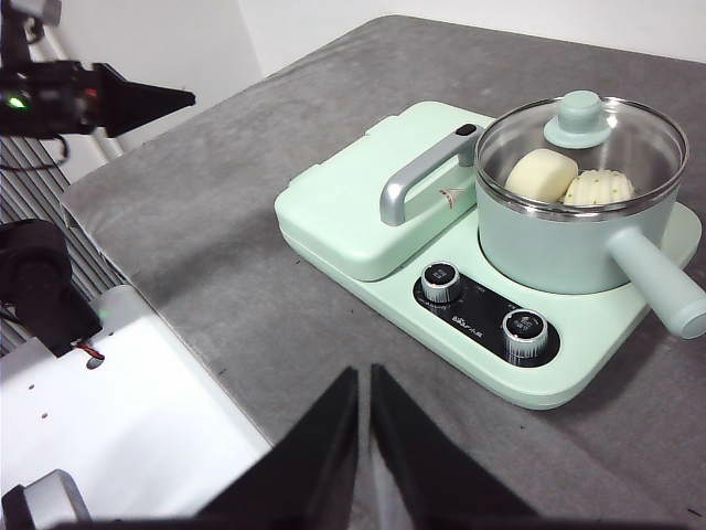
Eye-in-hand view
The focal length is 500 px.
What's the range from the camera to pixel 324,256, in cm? Roughly 48.8 centimeters.
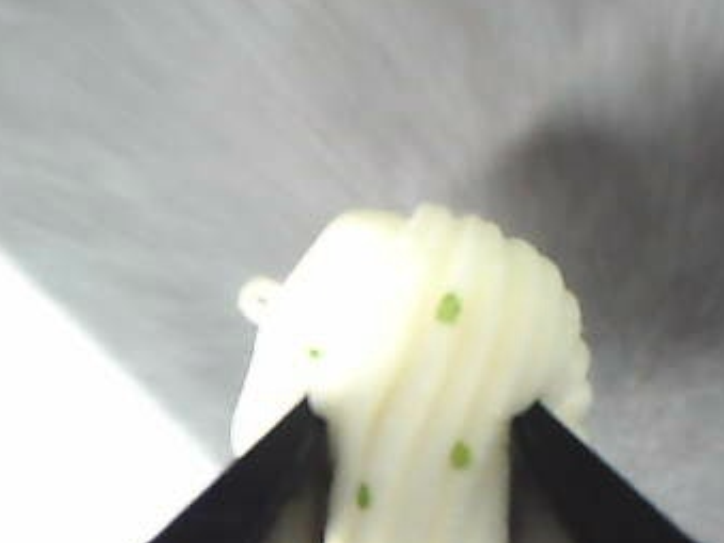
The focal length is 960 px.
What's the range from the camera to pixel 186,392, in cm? Roughly 21.3 centimeters.
